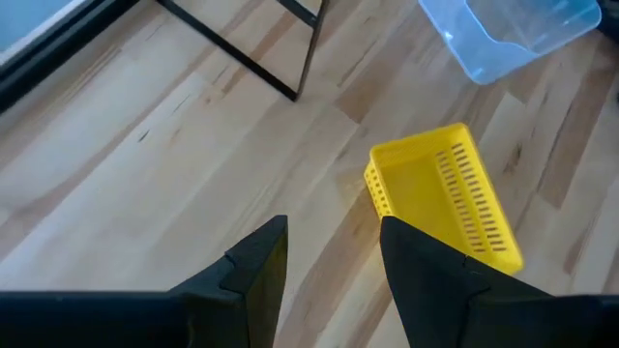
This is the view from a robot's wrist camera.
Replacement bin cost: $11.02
- In this picture, how far from the camera is the yellow basket located at (448, 197)?
- About 35.9 centimeters.
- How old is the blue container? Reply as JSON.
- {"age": null, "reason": "can't tell from the photo"}
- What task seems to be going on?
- Reaching toward a plastic basket
- How far away from the viewer does the spot at pixel (213, 30) sit?
- About 35.1 centimeters.
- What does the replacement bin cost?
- The replacement bin costs $11.02.
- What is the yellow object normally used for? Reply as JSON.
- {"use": "holding and organizing small items"}
- Give the 3D distance separating the yellow basket located at (448, 197) and the spot at pixel (213, 30).
- About 32.8 centimeters.
